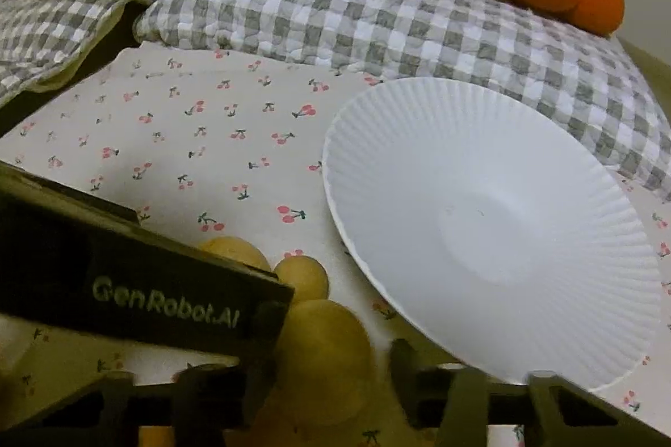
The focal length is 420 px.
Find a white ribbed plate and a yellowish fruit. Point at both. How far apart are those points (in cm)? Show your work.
White ribbed plate: at (490, 227), depth: about 24.5 cm
Yellowish fruit: at (326, 361), depth: about 12.8 cm
Offset across the image: about 11.0 cm
Depth offset = 24.5 - 12.8 = 11.7 cm
Straight-line distance = sqrt(offset across the image^2 + depth offset^2) = sqrt(11.0^2 + 11.7^2) = 16.1 cm
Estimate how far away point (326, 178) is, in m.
0.187
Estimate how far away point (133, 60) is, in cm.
36.9
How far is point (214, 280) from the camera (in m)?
0.088
